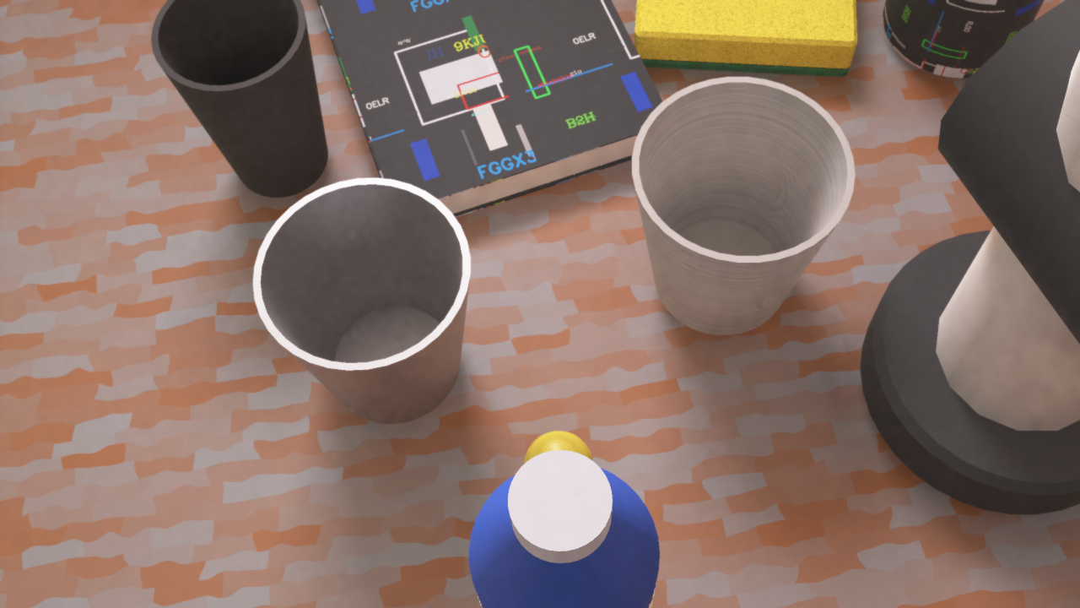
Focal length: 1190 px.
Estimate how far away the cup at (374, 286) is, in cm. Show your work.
Actual size ~ 10.1 cm
Opposite edges: (291, 207), (459, 367)
Apparent size = sqrt((459 - 291)**2 + (367 - 207)**2) = 232 px
Distance from the camera = focal length * actual size / apparent size = 1190 * 10.1 / 232 = 51.8 cm
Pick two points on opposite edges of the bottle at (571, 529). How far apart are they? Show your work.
Actual size ~ 5.9 cm
Opposite edges: (472, 529), (655, 529)
Apparent size = 655 - 472 = 183 px
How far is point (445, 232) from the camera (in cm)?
50.2
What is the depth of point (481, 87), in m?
0.609
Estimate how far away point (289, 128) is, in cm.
55.7
